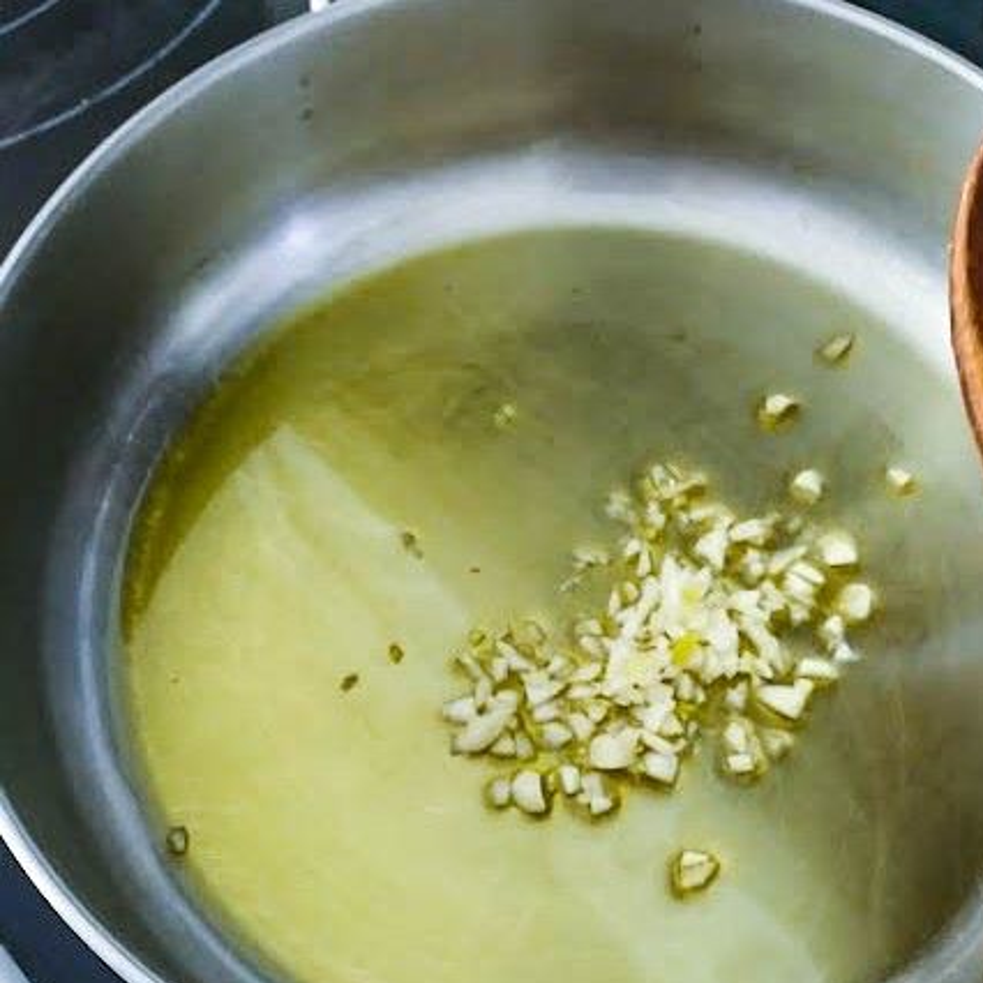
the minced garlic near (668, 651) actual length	9.8cm.
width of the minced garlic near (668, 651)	6.8cm.
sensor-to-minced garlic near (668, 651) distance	58.5cm.
